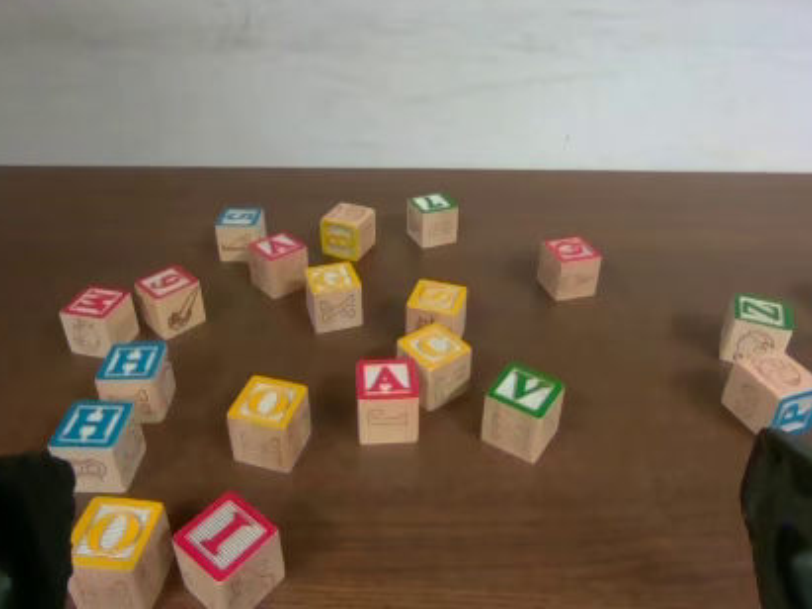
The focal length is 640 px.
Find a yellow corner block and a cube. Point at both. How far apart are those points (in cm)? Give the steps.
Yellow corner block: at (117, 522), depth ≈ 24.9 cm
Cube: at (271, 418), depth ≈ 29.7 cm
Offset in the image plane ≈ 5.9 cm
Depth offset = 29.7 - 24.9 = 4.8 cm
Total distance = √(offset in the image plane² + depth offset²) = √(5.9² + 4.8²) = 7.6 cm
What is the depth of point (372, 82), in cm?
58.0
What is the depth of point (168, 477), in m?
0.307
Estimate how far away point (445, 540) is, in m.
0.276
